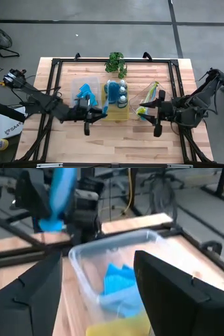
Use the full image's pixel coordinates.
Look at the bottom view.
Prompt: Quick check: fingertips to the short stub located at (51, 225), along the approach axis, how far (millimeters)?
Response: 146 millimeters ahead.

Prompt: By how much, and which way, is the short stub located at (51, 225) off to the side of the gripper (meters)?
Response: 0.048 meters to the left.

